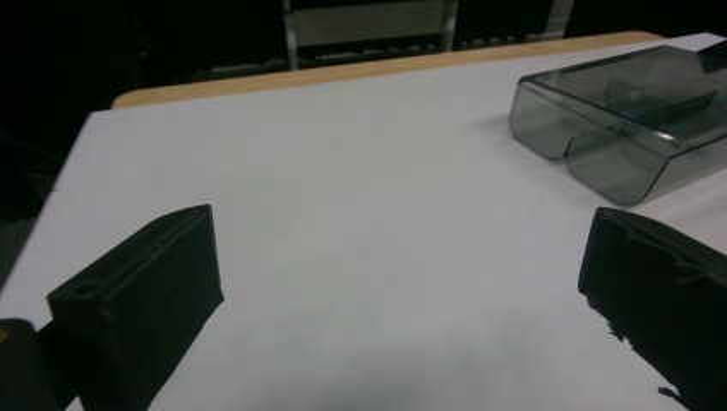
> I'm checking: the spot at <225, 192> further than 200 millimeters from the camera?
Yes
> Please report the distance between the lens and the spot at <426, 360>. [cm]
16.8 centimeters
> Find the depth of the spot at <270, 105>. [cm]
36.6 centimeters
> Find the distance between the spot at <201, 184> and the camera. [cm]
26.9 centimeters
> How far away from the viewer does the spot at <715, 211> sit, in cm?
24.3 centimeters
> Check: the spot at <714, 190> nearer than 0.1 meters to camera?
No
